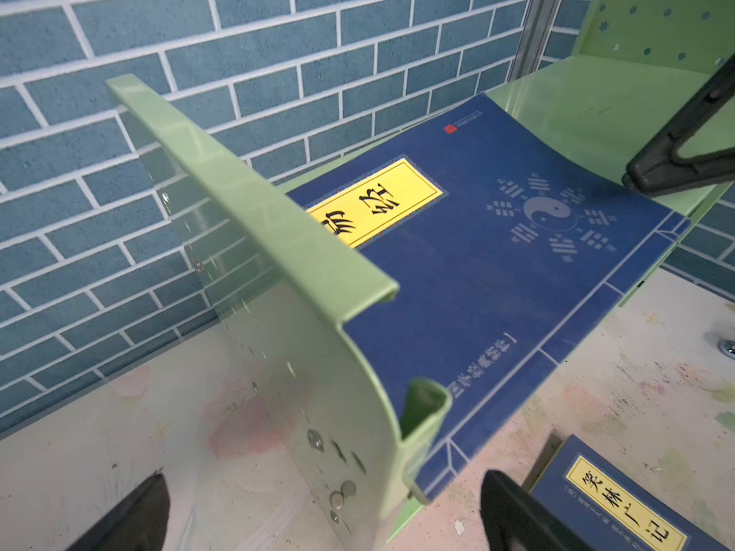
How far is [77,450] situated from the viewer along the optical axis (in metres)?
0.346

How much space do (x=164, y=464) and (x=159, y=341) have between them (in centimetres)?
19.0

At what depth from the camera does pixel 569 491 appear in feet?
1.148

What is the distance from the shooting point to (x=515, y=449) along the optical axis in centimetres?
38.6

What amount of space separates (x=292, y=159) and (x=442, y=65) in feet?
0.987

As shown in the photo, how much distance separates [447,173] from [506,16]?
1.954ft

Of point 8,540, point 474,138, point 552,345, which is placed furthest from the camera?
point 8,540

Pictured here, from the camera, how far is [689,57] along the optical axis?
39.0 cm

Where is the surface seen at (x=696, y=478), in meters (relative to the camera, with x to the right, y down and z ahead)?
(0.348, 0.205, 0.381)

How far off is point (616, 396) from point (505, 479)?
1.499ft

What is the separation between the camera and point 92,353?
39.9cm

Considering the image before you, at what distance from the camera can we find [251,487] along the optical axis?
0.334m

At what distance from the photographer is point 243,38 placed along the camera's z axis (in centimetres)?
35.2

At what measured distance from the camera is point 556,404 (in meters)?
0.429

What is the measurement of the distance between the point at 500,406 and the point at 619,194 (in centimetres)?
12.7

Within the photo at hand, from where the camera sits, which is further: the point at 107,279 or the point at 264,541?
the point at 107,279

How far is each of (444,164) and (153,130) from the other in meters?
0.138

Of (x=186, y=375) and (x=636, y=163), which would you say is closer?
(x=636, y=163)

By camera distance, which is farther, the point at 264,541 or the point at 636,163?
the point at 264,541

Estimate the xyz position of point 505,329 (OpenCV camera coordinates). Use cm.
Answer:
(4.9, 1.9, 12.3)

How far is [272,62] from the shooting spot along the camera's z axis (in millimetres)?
385

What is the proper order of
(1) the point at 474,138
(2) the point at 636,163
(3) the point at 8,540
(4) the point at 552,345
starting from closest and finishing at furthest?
(4) the point at 552,345 → (2) the point at 636,163 → (1) the point at 474,138 → (3) the point at 8,540

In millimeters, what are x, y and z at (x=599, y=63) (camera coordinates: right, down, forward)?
(249, -215, 412)
